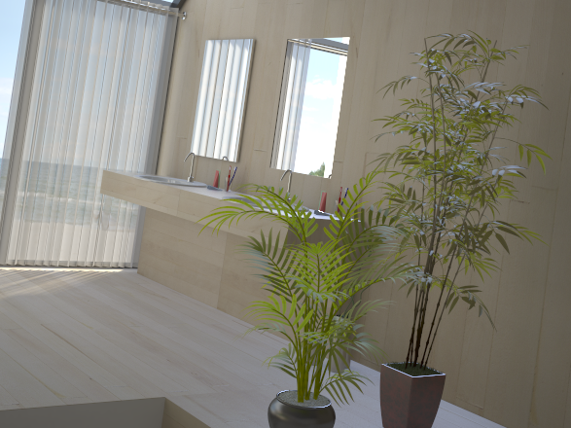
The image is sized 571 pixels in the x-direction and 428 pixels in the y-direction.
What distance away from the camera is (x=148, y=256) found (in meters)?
6.72

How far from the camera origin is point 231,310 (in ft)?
18.8

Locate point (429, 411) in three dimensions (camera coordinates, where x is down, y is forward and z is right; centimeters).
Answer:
(84, 376, 62)

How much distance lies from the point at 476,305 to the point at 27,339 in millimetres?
2252

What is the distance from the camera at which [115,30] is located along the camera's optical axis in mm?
6516

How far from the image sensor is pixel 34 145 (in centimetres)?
635

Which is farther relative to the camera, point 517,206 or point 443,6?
point 443,6

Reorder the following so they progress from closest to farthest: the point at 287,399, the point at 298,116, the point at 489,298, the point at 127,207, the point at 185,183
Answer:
1. the point at 287,399
2. the point at 489,298
3. the point at 298,116
4. the point at 185,183
5. the point at 127,207

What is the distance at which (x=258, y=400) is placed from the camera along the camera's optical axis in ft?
13.1

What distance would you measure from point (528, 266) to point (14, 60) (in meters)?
13.7

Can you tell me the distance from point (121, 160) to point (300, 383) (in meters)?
3.72

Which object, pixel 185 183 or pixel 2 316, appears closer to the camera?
pixel 2 316

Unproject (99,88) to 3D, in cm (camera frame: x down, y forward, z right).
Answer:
(-95, 650, -140)

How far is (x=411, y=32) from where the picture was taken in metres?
4.69

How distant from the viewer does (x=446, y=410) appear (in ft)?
13.8

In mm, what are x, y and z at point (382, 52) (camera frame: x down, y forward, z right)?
(-930, 4873, 559)

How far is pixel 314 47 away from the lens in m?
5.41

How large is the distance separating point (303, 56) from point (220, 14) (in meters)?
1.16

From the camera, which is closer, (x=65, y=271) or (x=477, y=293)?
(x=477, y=293)

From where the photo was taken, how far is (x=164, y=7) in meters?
6.72

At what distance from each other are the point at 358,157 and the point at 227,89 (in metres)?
1.56

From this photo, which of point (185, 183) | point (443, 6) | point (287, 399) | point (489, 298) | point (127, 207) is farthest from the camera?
point (127, 207)

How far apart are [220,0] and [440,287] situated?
3.26 metres
